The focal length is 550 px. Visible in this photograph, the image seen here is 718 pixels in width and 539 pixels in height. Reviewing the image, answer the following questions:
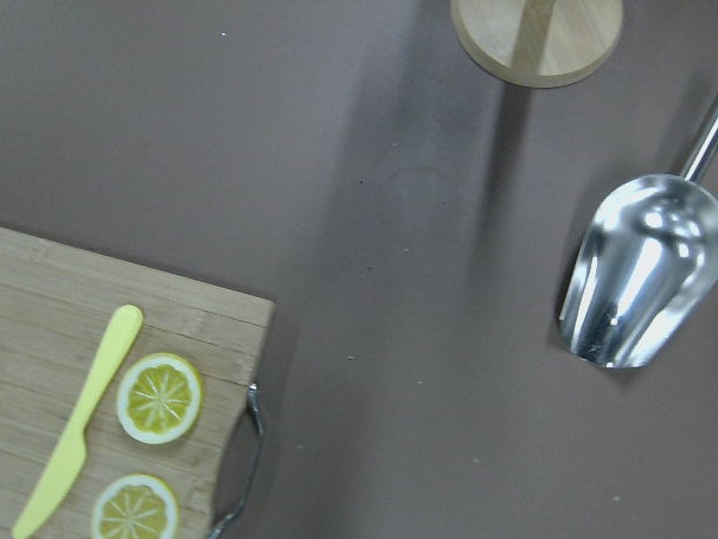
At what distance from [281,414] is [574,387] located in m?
0.219

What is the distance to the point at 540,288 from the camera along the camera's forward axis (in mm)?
428

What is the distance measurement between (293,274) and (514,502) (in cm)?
23.4

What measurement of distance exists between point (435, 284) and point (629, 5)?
315 millimetres

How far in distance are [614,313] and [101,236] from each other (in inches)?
15.76

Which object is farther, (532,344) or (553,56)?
(553,56)

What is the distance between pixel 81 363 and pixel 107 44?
279 mm

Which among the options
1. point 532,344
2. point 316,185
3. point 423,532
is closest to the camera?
point 423,532

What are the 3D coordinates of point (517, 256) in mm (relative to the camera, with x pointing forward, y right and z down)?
(434, 125, -10)

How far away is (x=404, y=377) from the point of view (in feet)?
1.353

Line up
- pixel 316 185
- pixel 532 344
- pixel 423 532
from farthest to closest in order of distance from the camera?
pixel 316 185, pixel 532 344, pixel 423 532

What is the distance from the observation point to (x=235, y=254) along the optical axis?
1.430ft

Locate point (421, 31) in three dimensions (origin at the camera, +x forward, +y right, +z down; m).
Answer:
(0.482, 0.055, -0.210)

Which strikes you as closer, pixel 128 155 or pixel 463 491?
pixel 463 491

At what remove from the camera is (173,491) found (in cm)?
37.8

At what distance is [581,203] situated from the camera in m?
0.445

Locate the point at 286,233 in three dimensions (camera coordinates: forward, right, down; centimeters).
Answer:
(44.0, -5.9, -2.9)

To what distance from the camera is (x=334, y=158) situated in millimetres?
455

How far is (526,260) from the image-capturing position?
434mm

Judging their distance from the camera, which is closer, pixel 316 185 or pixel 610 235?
pixel 610 235

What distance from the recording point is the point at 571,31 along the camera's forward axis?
1.535 ft

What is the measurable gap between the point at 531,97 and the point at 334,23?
18.4cm

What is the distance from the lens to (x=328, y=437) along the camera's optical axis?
0.402m
